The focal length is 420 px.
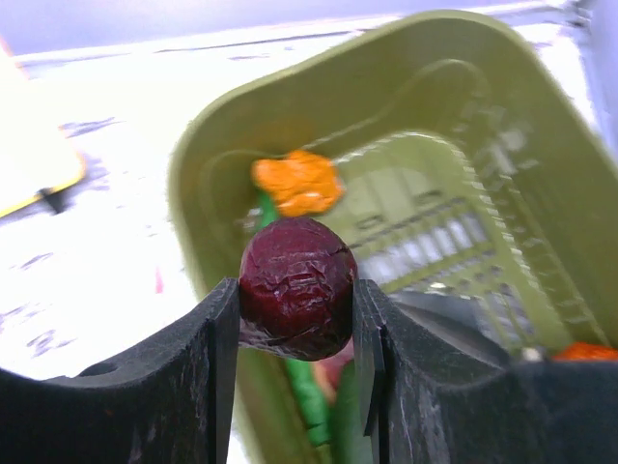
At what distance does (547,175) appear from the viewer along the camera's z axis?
0.317m

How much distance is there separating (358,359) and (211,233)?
0.225 meters

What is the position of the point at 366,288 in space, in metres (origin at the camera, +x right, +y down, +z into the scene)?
(0.018, 0.017, 0.128)

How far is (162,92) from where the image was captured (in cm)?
51.1

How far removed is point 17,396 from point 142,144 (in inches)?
19.61

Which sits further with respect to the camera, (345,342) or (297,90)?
(297,90)

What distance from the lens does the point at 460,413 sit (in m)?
0.046

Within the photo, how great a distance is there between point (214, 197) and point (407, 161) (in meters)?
0.201

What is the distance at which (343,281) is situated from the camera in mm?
134

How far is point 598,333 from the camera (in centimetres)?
32.6

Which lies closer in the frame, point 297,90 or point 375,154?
point 297,90

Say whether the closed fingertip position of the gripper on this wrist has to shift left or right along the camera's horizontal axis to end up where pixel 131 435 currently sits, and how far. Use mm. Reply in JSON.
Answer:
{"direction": "left", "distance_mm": 20}

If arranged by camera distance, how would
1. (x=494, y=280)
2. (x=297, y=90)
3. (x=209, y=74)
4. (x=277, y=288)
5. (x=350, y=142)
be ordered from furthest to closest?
(x=209, y=74) > (x=350, y=142) > (x=494, y=280) > (x=297, y=90) > (x=277, y=288)

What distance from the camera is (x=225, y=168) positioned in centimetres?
34.8

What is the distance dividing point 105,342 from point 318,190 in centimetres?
26.7

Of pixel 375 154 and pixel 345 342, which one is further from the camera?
pixel 375 154

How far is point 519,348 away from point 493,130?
0.194 meters

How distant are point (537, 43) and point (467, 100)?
21.4 cm

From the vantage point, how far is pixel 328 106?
0.356 metres

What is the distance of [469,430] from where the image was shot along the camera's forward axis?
0.045m

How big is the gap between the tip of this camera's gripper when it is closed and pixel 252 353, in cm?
17.1

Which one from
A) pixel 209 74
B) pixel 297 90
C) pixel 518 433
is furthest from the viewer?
pixel 209 74

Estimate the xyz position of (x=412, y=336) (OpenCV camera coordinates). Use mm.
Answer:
(22, 23, 90)

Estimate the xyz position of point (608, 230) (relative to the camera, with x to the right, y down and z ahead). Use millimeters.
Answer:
(205, -1, 278)

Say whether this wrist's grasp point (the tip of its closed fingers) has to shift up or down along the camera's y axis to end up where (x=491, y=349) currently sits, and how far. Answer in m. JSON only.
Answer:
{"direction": "down", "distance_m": 0.077}

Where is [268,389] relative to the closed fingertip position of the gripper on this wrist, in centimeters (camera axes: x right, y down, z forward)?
(-2.6, 9.6, 15.7)

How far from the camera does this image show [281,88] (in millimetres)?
309
